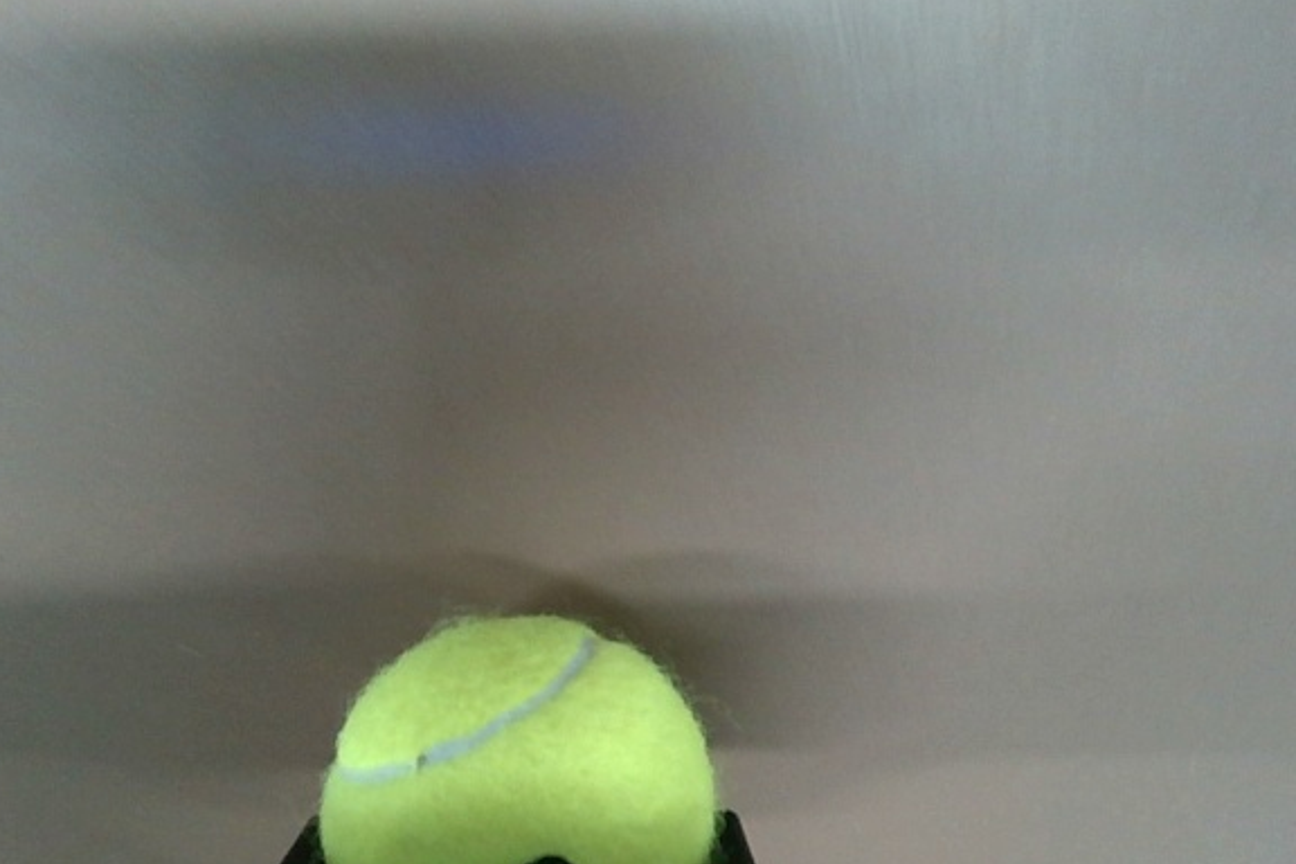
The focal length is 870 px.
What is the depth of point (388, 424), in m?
0.16
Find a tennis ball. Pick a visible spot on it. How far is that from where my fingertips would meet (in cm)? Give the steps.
Where the fingertips would meet: at (524, 851), depth ≈ 16.4 cm
Tennis ball: at (518, 799), depth ≈ 11.9 cm
Forward = object depth − fingertip depth = 11.9 − 16.4 = -4.5 cm
Right of the fingertips ≈ 0.2 cm
Down from the fingertips ≈ -2.4 cm
Total distance = √(forward² + right² + down²) = √((-4.5)² + 0.2² + (-2.4)²) = 5.1 cm
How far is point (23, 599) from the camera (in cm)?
17.7
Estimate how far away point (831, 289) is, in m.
0.14
